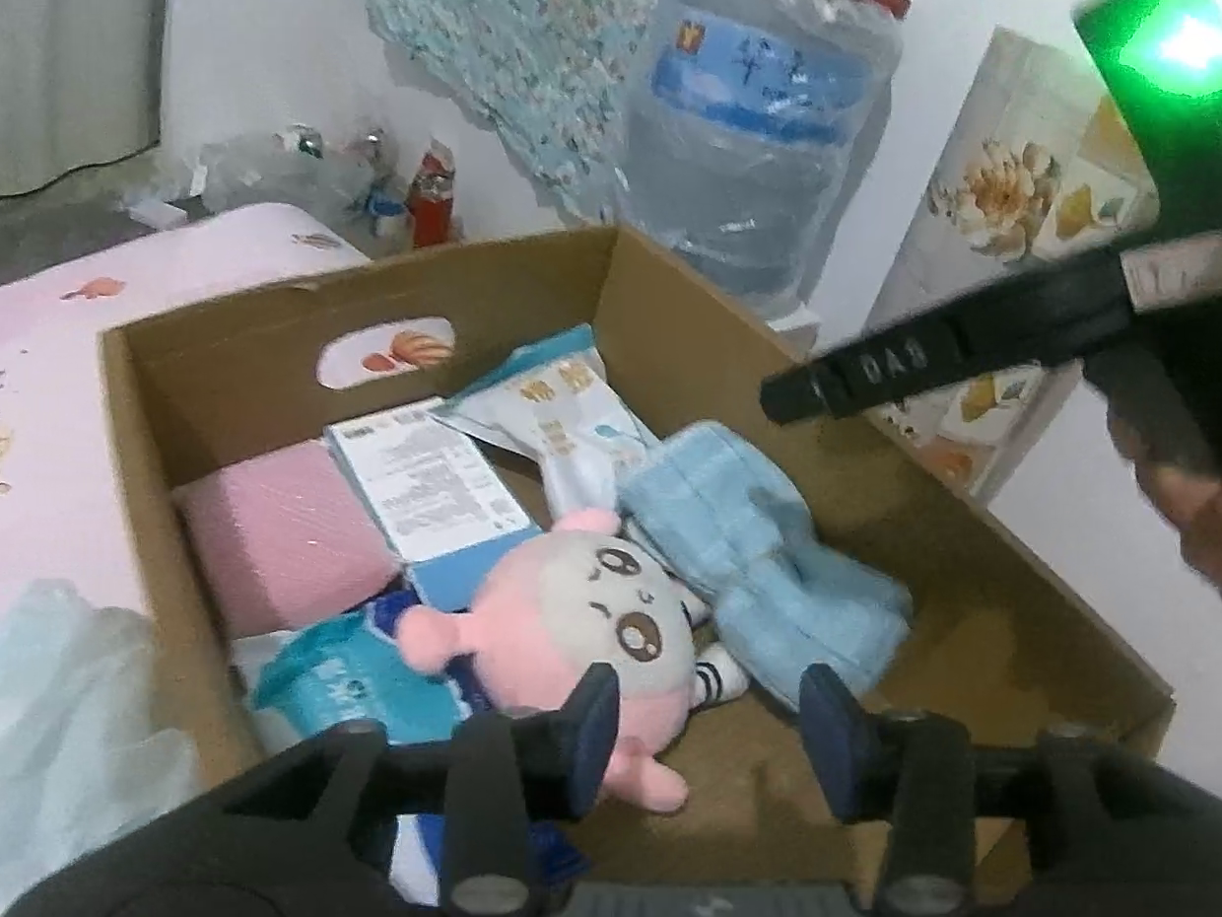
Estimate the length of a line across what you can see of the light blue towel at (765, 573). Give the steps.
Actual size ≈ 15.4 cm
Edge pixels: (649, 461), (877, 680)
Apparent size = √((877 - 649)² + (680 - 461)²) = 316 px
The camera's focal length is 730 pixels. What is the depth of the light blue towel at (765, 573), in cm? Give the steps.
Distance = focal length · actual size / apparent size = 730 · 15.4 / 316 = 35.6 cm
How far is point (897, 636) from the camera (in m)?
0.350
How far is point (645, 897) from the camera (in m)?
0.060
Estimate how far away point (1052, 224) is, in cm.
52.9
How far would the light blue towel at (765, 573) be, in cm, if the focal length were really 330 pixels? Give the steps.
Distance = focal length · actual size / apparent size = 330 · 15.4 / 316 = 16.1 cm
